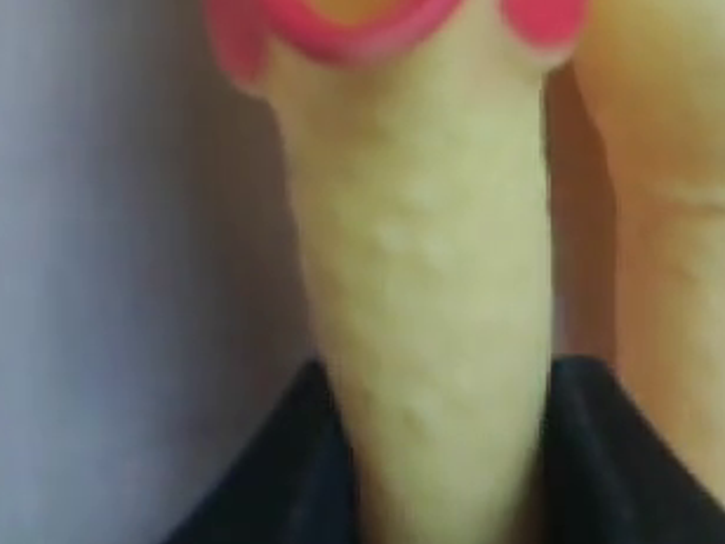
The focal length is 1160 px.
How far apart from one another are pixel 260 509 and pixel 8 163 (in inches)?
1.96

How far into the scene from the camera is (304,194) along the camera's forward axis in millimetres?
97

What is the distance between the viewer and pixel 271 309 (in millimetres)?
138

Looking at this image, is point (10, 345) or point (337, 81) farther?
point (10, 345)

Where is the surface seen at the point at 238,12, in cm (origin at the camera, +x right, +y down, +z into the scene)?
(-1.0, -2.0, 9.1)

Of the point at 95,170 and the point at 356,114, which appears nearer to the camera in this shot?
the point at 356,114

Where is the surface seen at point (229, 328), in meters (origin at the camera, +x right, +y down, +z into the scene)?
(-0.015, 0.006, 0.136)

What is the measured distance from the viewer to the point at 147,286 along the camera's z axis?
130 mm

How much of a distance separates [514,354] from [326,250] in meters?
0.018

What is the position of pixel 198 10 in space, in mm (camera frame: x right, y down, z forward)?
(-18, -28, 124)

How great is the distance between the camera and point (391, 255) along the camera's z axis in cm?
9.4

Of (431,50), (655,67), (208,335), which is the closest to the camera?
(431,50)

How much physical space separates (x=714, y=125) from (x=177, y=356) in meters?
0.064

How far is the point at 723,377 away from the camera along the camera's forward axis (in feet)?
0.441

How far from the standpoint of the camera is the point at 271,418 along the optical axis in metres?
0.107

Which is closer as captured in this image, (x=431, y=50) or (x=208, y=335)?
(x=431, y=50)

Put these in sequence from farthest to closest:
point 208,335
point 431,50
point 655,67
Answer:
point 208,335 > point 655,67 > point 431,50

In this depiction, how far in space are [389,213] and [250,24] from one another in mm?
18

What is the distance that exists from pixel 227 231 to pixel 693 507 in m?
0.064

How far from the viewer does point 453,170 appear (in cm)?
9.1

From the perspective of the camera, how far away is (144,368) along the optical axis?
13.3 centimetres

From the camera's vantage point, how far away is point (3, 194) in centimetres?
12.0
